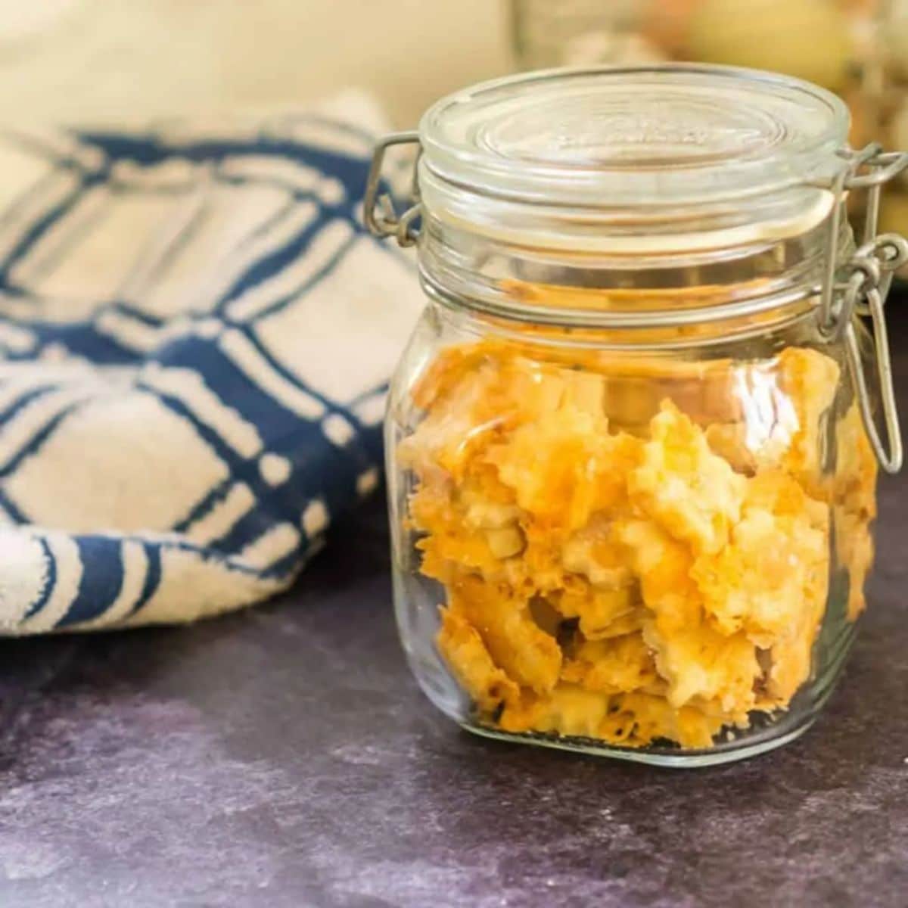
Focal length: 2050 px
The range from the camera to the jar neck is forty-five centimetres.
The real-world distance between the glass lid at column 634, row 151 and the cracker pile at column 632, row 536 is approximately nine centimetres.
The true length of the jar neck, not its pixel size, is nine centimetres.
Tip to tip, the glass lid measures about nine centimetres.
The estimated width of the cracker pile is ten centimetres.
